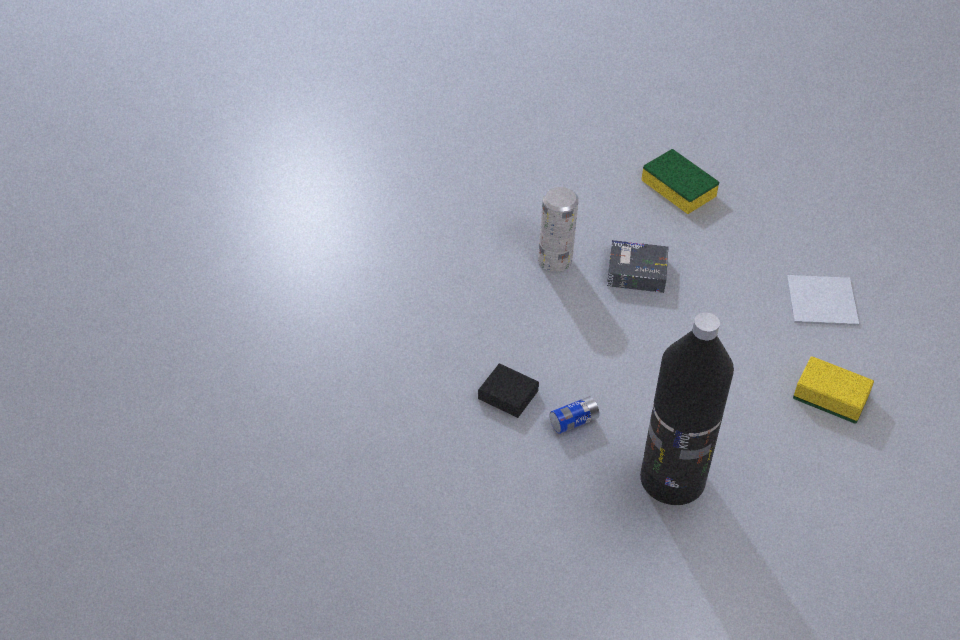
Question: Looking at this photo, is the sponge at (680,181) farther from the camera than the spot at pixel (560,430)?
Answer: Yes.

Question: Give me the depth of the can at (558,229). Reply in plain English.
Answer: I'd say 6.6 ft.

Question: Between the sponge at (680,181) and the can at (558,229), how far is it? Reply in plain English.
Answer: Close to 0.9 ft.

